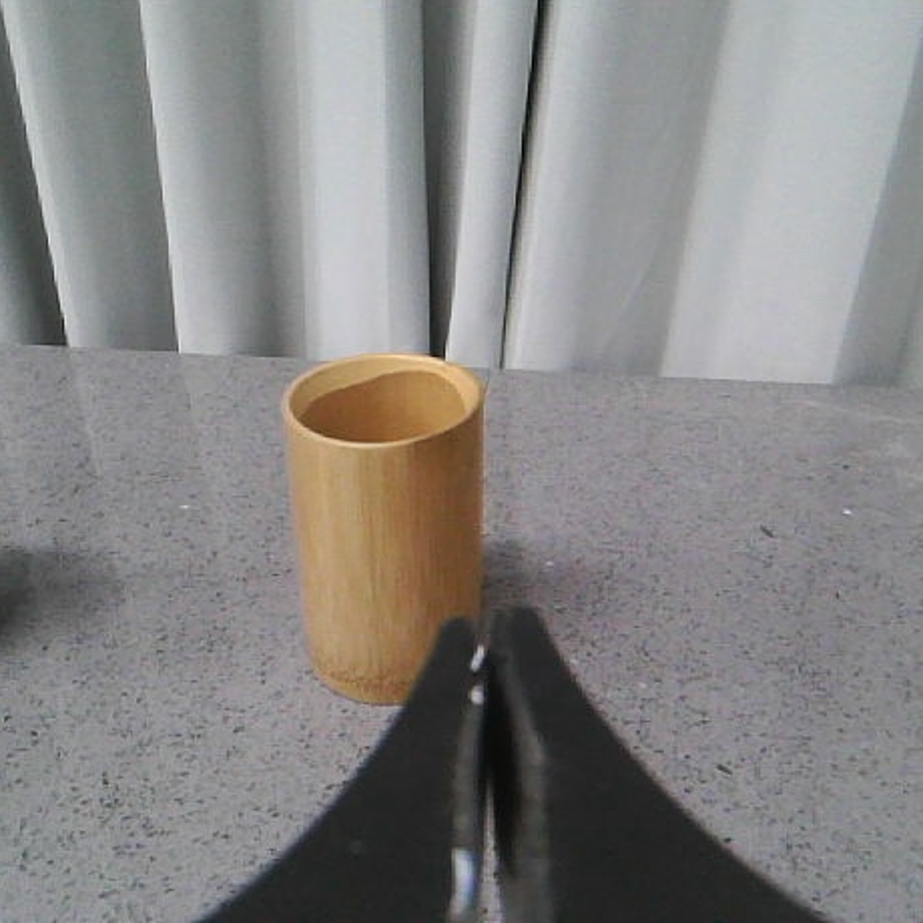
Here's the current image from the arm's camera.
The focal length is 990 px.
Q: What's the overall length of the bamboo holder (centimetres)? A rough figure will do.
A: approx. 15 cm
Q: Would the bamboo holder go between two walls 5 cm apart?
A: no
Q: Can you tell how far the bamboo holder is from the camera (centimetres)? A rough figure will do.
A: approx. 36 cm
